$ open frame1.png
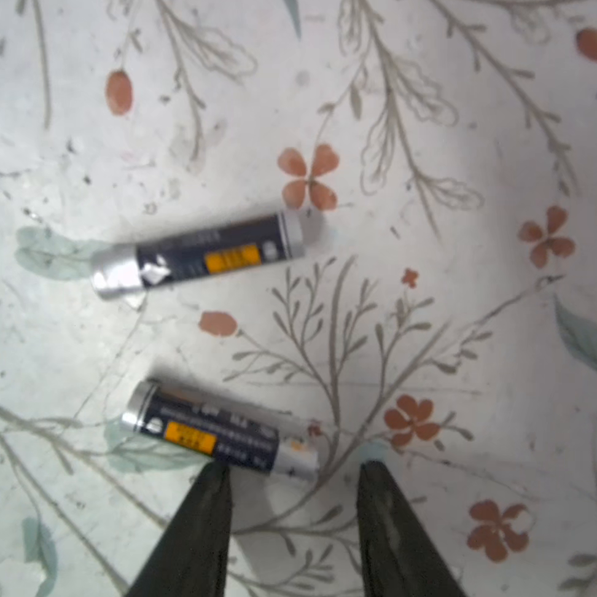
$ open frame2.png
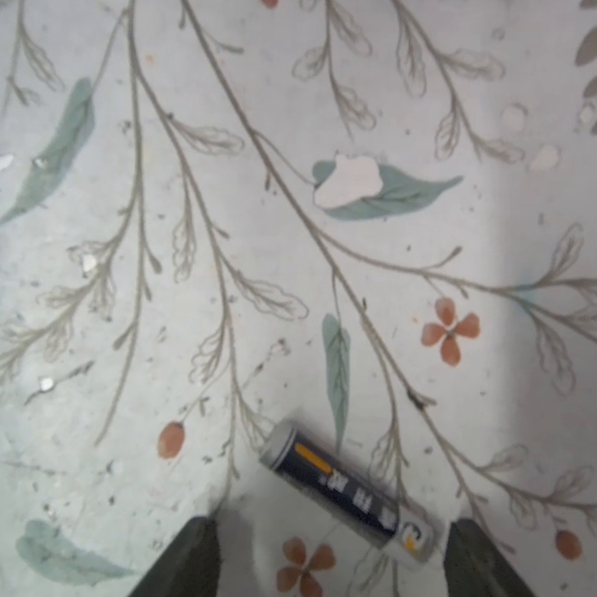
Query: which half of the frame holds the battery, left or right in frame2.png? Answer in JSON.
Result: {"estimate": "right"}
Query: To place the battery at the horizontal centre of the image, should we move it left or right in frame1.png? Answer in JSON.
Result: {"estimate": "right"}
